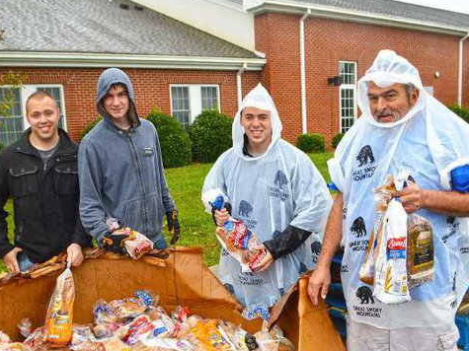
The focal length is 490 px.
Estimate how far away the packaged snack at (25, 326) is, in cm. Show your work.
Edges: (25, 317), (25, 338)
Actual size ≈ 11.0 cm
Size in pixels = 338 - 317 = 21 px
Distance from the camera = focal length · actual size / size in pixels = 490 · 11.0 / 21 = 256.7 cm
